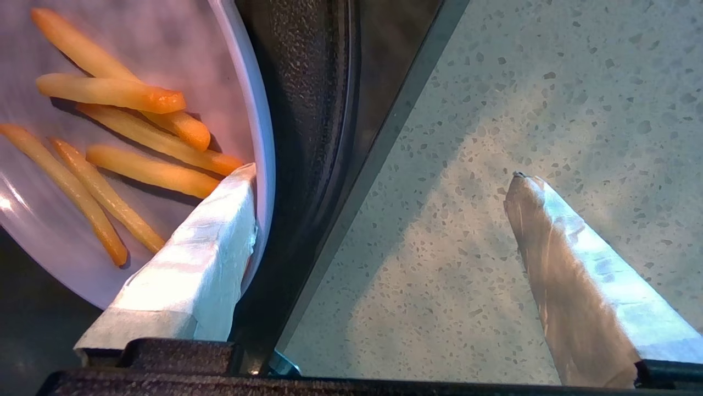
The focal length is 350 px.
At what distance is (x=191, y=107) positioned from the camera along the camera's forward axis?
13.0 cm

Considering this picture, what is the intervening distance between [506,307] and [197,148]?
6.51 inches

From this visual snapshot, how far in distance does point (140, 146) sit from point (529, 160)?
16.6 cm

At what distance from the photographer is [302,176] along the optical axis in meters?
0.136

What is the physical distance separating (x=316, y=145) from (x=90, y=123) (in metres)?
0.101

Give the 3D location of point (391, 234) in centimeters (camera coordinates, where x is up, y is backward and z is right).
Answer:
(-1.8, -19.3, 2.1)

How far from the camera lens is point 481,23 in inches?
5.59

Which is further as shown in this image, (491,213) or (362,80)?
(491,213)

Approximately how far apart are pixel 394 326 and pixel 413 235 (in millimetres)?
64

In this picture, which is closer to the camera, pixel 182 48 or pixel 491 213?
pixel 182 48

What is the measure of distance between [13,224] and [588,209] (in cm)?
27.3

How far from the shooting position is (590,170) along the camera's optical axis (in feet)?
0.482

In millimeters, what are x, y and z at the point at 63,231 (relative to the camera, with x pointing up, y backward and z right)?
(-16, -174, -145)

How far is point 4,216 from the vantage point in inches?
6.81

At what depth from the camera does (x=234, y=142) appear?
13.1cm

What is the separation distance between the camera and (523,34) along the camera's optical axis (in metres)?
0.138

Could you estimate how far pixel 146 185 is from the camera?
152 millimetres

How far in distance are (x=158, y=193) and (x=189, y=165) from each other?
2.5 cm

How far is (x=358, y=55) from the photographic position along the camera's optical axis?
0.111m

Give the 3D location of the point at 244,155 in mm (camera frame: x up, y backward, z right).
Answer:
(17, -132, -41)

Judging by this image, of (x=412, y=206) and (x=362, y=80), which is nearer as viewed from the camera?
(x=362, y=80)
